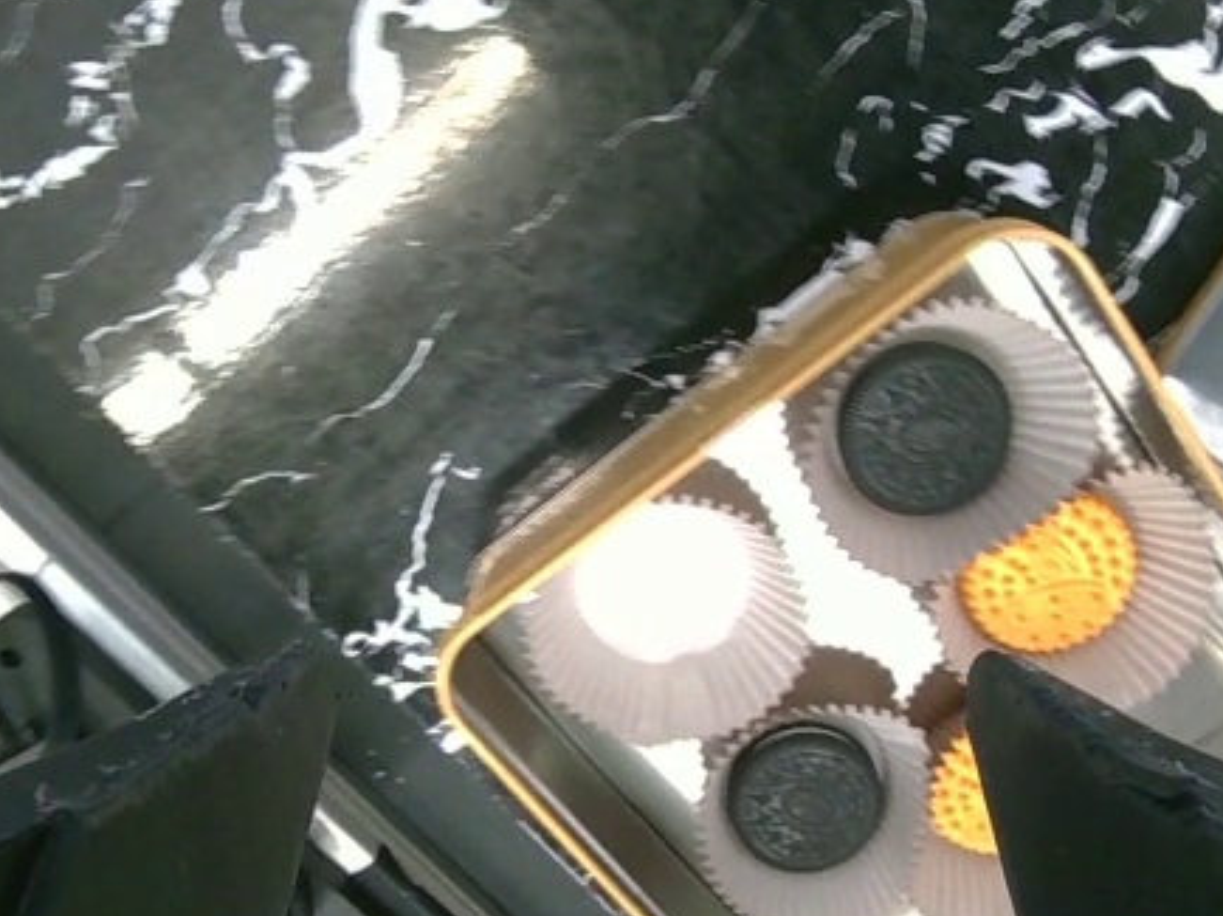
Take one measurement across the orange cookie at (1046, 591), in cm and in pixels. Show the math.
Physical span ~ 4.7 cm
Edge pixels: (985, 630), (1133, 537)
Span in the image = sqrt((1133 - 985)**2 + (630 - 537)**2) = 175 px
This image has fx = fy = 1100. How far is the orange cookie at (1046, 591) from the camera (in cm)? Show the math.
Distance = focal length * physical span / span in the image = 1100 * 4.7 / 175 = 29.5 cm
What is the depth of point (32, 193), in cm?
27.9
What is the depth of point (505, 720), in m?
0.296
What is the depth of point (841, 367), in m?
0.287
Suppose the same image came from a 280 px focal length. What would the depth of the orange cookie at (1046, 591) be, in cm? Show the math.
Distance = focal length * physical span / span in the image = 280 * 4.7 / 175 = 7.5 cm
